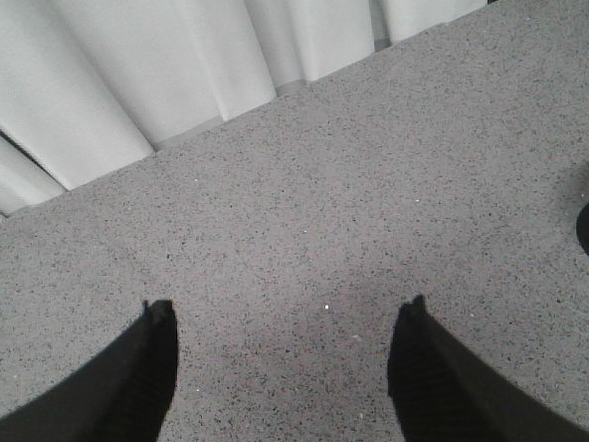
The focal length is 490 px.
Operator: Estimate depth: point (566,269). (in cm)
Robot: ~43.1 cm
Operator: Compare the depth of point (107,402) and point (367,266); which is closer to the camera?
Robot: Point (107,402)
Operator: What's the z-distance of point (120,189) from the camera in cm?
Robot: ~53.7 cm
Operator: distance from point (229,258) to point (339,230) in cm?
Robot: ~11.1 cm
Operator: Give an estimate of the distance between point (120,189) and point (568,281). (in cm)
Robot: ~44.5 cm
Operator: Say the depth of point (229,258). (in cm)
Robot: ~48.1 cm
